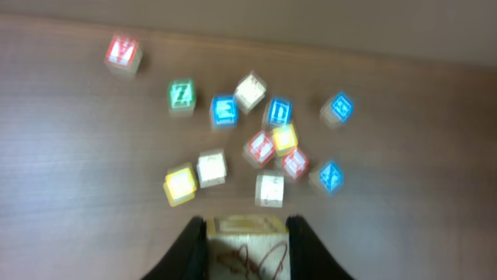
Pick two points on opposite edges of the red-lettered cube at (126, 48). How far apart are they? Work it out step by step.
Real span ≈ 4.2 cm
Edges: (119, 69), (130, 37)
Span in the image = √((130 − 119)² + (69 − 37)²) = 34 px
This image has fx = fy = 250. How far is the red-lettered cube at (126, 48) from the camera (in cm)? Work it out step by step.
Distance from the camera = focal length × real span ÷ span in the image = 250 × 4.2 ÷ 34 = 30.9 cm
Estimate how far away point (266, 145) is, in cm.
32.8
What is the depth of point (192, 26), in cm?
35.4
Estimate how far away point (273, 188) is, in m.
0.321
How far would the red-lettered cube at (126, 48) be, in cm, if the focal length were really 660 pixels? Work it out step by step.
Distance from the camera = focal length × real span ÷ span in the image = 660 × 4.2 ÷ 34 = 81.5 cm
